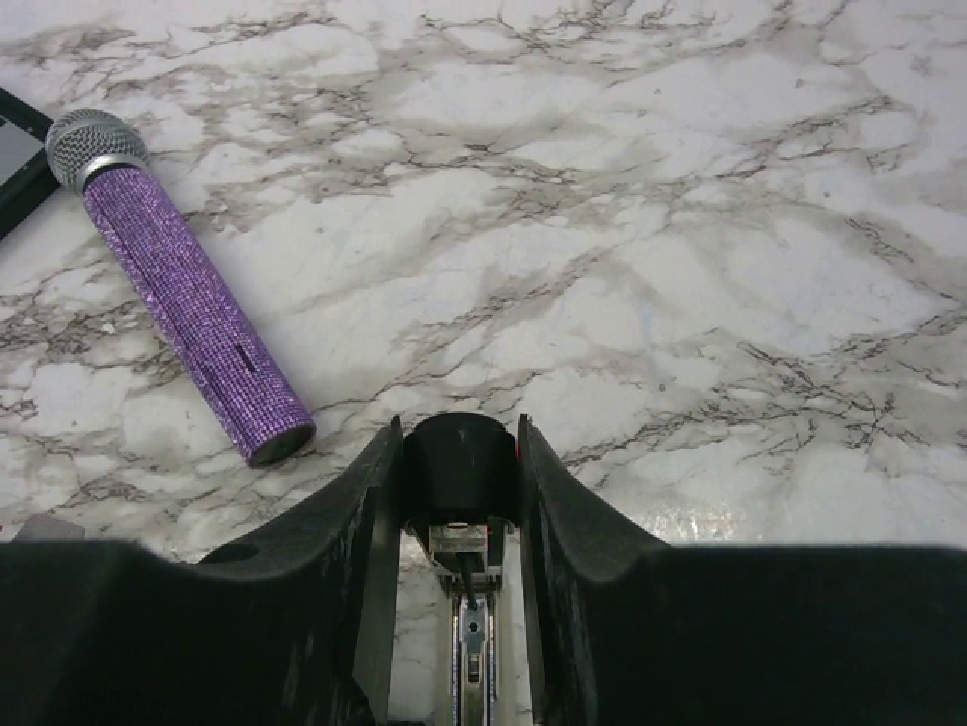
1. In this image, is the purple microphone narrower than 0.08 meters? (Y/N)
Y
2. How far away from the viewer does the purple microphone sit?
0.322 meters
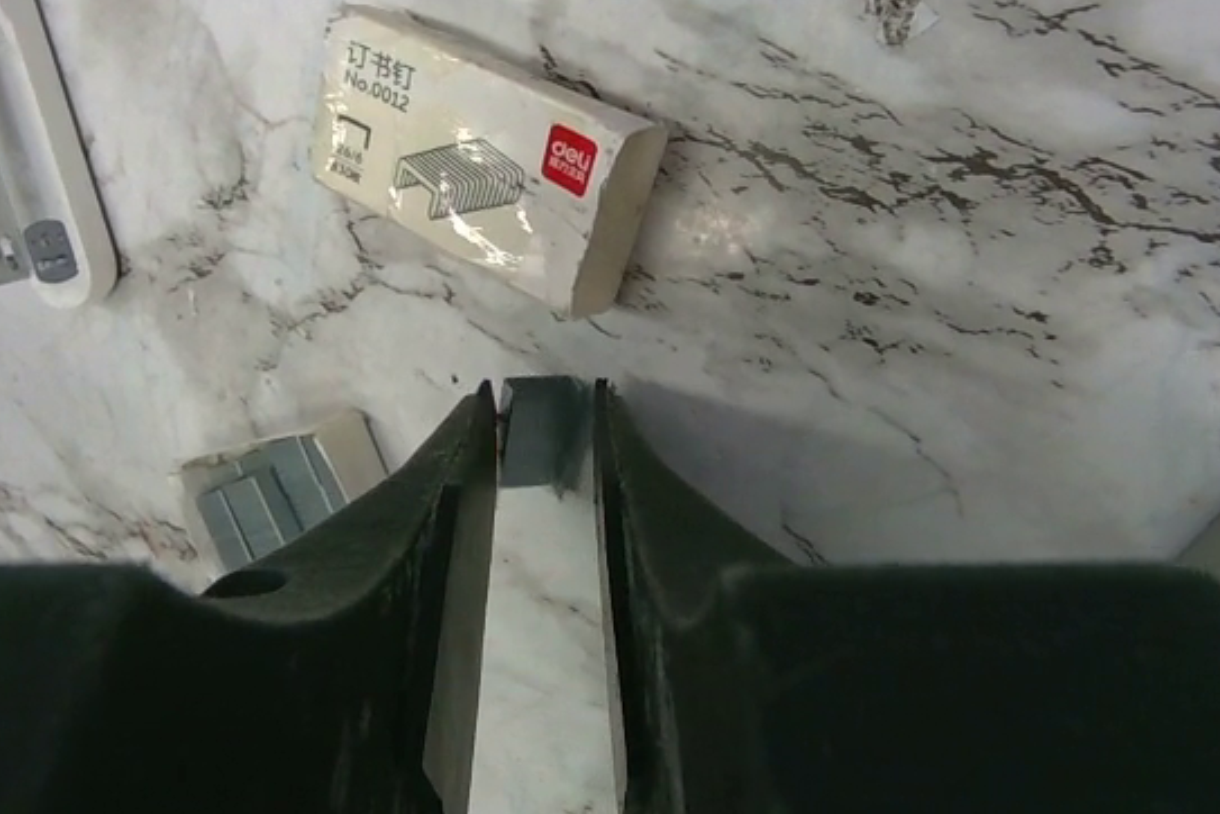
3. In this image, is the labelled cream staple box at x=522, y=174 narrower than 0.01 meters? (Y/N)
N
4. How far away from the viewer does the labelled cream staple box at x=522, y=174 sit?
0.130 meters
